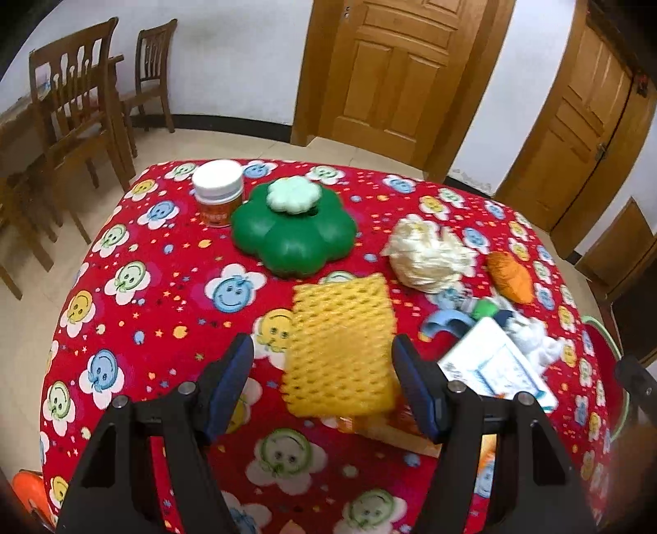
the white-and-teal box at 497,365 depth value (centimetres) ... 11.9
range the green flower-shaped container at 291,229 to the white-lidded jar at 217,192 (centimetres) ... 6.3
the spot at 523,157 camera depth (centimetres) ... 103.7
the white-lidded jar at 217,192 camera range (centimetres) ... 16.7
